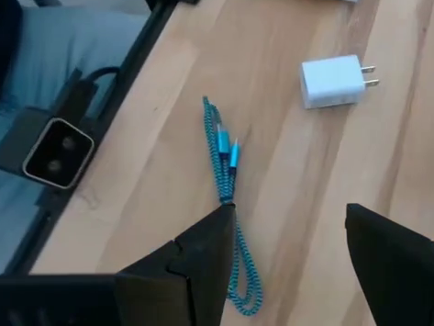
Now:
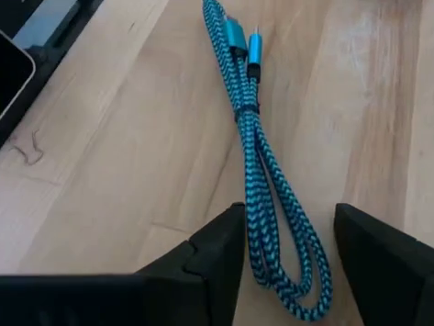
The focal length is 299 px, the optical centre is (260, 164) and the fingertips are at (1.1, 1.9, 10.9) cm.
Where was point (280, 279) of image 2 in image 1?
[234, 297]
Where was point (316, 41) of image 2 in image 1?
[275, 142]
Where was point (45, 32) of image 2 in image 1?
[93, 106]
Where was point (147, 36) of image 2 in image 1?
[165, 120]
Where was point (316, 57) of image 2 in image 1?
[273, 155]
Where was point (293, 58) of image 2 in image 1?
[259, 153]
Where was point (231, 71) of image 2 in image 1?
[218, 168]
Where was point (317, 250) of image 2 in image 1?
[256, 282]
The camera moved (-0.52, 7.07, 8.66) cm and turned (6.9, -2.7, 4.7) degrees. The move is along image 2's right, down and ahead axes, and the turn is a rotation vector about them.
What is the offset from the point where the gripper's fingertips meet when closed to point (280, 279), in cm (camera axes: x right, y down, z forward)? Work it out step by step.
In image 1: (234, 297)
Lens distortion: small
With the camera's turn undone = (234, 297) rotated by (-6.9, 2.7, -4.7) degrees = (260, 344)
Parallax in y = 344 − 279 = 65 px
Pixels from centre = 344 − 164 = 180 px
Depth = (focal length × move down − pixels from centre × move ahead) ÷ parallax = (299 × 7.07 − 180 × 8.66) ÷ 65 = (2113.93 − 1558.8) ÷ 65 = 555.13 ÷ 65 = 8.5 cm
Right of the camera = (x − centre x) × depth ÷ focal length = (280 − 260) × 8.5 ÷ 299 = 0.6 cm
Down from the camera = (y − centre y) × depth ÷ focal length = (279 − 164) × 8.5 ÷ 299 = 3.3 cm
From the fingertips = (right, down, depth) − fingertips = (0.6, 3.3, 8.5) − (1.1, 1.9, 10.9) = (-0.5, 1.4, -2.4) cm
Between the fingers? maybe
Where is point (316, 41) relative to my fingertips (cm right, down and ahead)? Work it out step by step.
In image 1: (275, 142)
Lens distortion: small
With the camera's turn undone = (275, 142) rotated by (-6.9, 2.7, -4.7) degrees = (289, 176)
Parallax in y = 176 − 41 = 135 px
Pixels from centre = 176 − 164 = 12 px
Depth = (focal length × move down − pixels from centre × move ahead) ÷ parallax = (299 × 7.07 − 12 × 8.66) ÷ 135 = (2113.93 − 103.92) ÷ 135 = 2010.01 ÷ 135 = 14.9 cm
Right of the camera = (x − centre x) × depth ÷ focal length = (316 − 260) × 14.9 ÷ 299 = 2.8 cm
Down from the camera = (y − centre y) × depth ÷ focal length = (41 − 164) × 14.9 ÷ 299 = -6.1 cm
From the fingertips = (right, down, depth) − fingertips = (2.8, -6.1, 14.9) − (1.1, 1.9, 10.9) = (1.7, -8.0, 4.0) cm
Between the fingers? no
